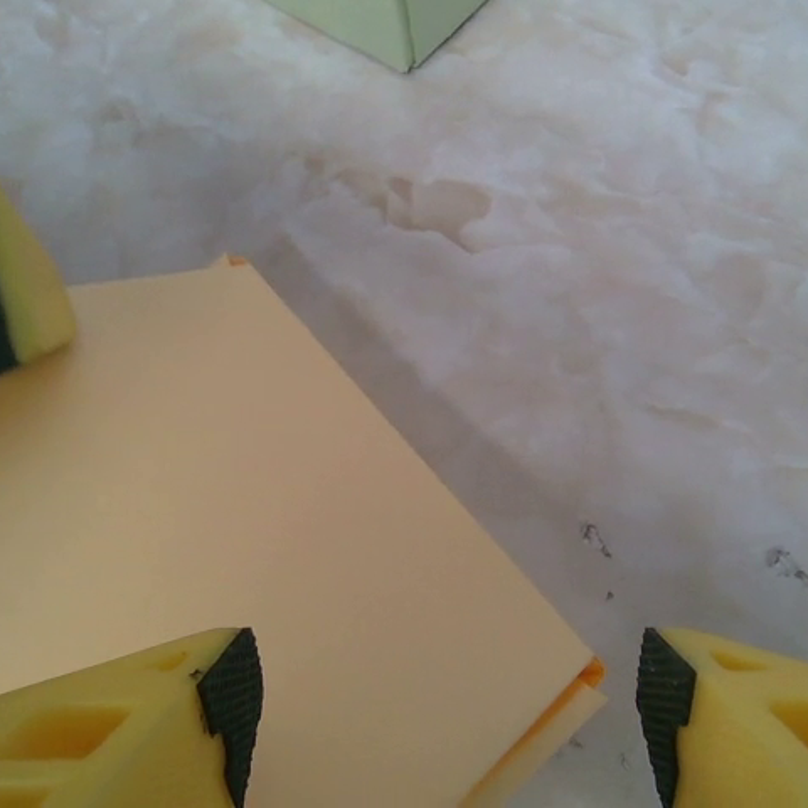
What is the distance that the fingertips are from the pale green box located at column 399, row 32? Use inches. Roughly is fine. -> About 9 in.
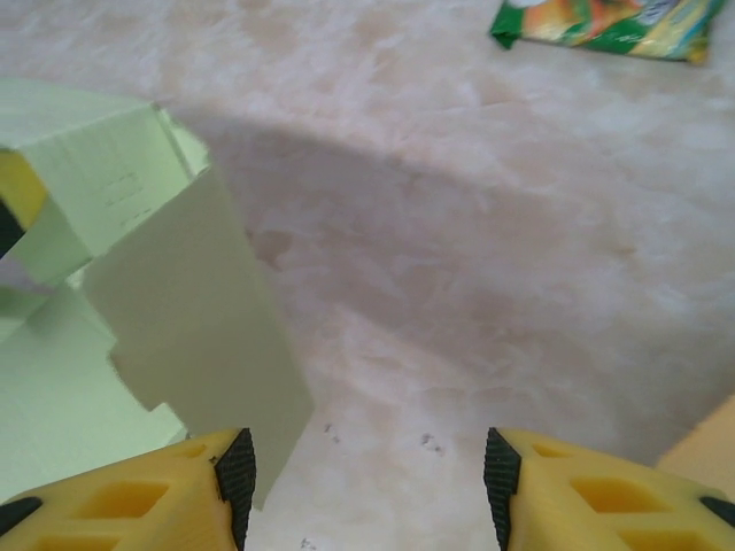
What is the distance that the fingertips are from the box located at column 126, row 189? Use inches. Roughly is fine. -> About 4 in.
